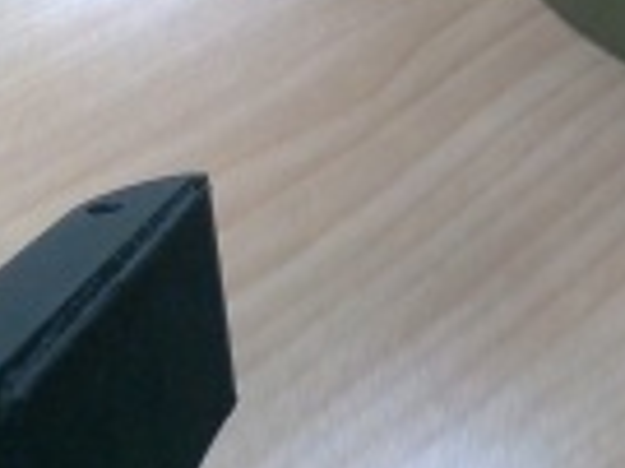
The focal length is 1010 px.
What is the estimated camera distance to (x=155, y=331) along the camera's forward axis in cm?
9.2

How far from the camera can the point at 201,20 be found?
0.228m

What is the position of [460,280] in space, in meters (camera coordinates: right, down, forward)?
(0.026, 0.008, 0.177)

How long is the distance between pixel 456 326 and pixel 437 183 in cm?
3.2

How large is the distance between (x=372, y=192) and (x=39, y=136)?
0.068 m

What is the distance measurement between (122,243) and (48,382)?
18mm

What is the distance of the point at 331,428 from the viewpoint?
6.50 inches

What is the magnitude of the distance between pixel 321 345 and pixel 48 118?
3.12 inches

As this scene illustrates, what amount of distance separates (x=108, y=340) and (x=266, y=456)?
8.5 cm

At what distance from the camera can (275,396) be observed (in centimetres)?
17.1

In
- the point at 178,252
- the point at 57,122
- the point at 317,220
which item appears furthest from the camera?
the point at 57,122

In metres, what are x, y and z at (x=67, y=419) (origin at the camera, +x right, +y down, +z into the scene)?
(-0.017, 0.013, 0.079)

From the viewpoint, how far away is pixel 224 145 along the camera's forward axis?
0.673 feet

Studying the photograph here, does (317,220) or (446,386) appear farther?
(317,220)

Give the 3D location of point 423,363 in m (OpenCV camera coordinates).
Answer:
(0.019, 0.022, 0.168)

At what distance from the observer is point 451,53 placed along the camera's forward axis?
0.689 ft

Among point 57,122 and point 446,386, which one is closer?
point 446,386

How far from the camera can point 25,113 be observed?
0.220m

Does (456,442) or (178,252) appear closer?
(178,252)

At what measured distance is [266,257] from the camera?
18.8 cm

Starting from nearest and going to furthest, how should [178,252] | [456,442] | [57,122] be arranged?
[178,252] < [456,442] < [57,122]

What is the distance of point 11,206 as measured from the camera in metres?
0.205

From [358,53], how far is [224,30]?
30mm
